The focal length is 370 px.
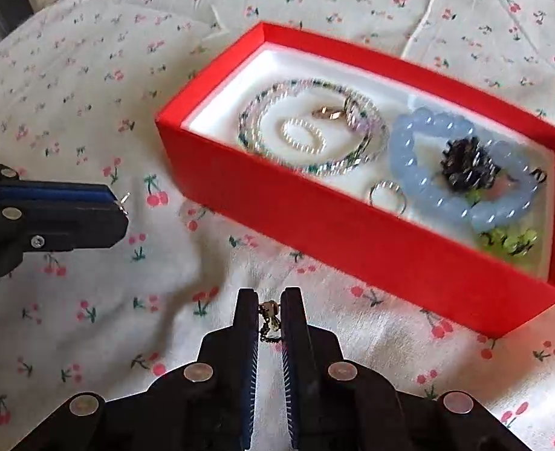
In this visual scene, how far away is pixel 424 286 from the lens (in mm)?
143

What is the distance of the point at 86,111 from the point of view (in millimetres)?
233

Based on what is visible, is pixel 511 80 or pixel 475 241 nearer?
pixel 475 241

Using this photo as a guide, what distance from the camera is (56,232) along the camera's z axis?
113mm

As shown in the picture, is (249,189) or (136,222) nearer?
(249,189)

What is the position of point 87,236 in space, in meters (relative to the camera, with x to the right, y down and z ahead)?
(-0.071, 0.005, 0.127)

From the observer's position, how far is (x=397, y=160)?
154mm

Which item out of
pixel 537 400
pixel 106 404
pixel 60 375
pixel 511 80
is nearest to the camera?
pixel 106 404

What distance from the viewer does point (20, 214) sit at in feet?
0.334

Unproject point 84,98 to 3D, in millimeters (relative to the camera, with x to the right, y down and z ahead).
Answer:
(-146, -94, 243)

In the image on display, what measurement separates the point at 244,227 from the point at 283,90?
7.3 centimetres

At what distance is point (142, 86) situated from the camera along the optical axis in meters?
0.231

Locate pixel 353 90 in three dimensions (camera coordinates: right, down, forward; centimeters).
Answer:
(4.0, -6.9, 18.1)

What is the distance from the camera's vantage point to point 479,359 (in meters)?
0.142

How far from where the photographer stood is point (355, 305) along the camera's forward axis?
0.158 m

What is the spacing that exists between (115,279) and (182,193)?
0.058m

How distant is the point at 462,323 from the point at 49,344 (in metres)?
0.200

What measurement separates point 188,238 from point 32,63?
304mm

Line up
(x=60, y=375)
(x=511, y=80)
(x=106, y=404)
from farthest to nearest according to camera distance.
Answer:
(x=511, y=80), (x=60, y=375), (x=106, y=404)

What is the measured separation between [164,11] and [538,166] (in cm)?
32.4

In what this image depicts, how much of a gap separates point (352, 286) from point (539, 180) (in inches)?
4.04

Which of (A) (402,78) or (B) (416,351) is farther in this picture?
(A) (402,78)

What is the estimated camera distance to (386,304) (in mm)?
159
